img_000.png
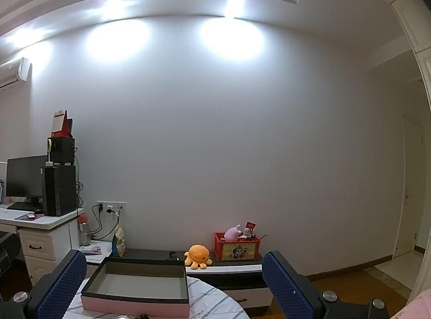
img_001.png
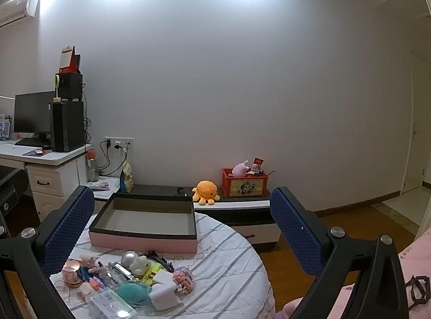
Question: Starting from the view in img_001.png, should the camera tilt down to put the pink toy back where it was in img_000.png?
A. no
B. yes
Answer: A. no

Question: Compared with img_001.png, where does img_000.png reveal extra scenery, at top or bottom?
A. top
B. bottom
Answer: A. top

